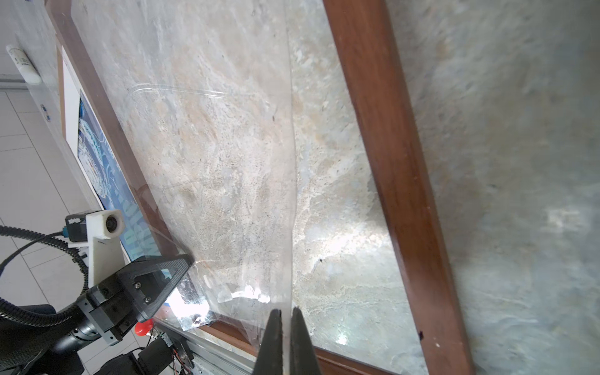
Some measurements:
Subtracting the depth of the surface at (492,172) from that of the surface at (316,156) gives 42 millimeters.
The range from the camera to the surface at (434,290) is 97 millimeters.
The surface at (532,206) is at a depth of 75 millimeters.
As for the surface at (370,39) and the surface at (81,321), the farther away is the surface at (81,321).
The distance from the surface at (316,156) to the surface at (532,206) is 89 millimeters.
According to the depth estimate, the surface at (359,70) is 87 millimeters from the camera.
